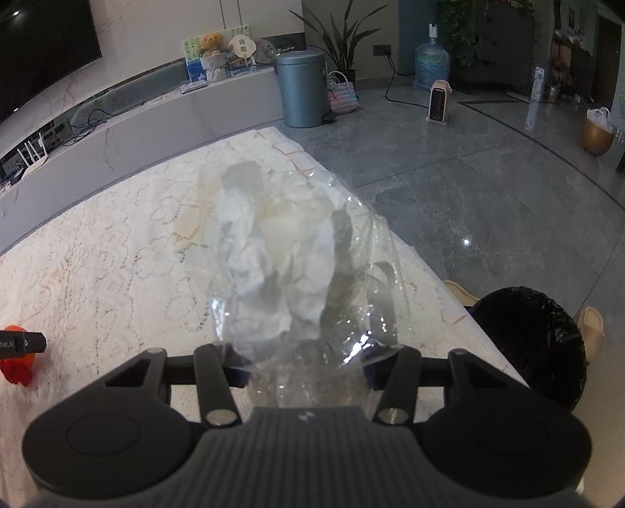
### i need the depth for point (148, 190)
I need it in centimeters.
about 32.4 cm

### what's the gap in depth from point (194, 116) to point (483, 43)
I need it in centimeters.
about 20.1 cm

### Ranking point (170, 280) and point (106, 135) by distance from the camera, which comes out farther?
point (106, 135)

